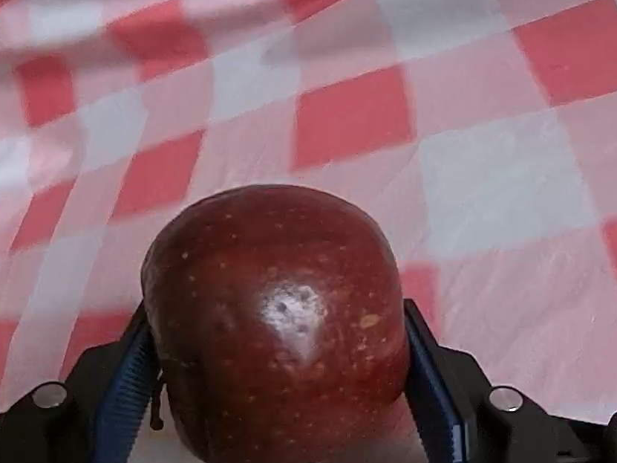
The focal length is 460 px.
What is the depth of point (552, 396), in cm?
9.7
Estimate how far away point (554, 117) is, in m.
0.150
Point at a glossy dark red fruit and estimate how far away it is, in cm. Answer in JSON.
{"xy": [272, 293], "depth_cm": 8.2}
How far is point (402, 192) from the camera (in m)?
0.165
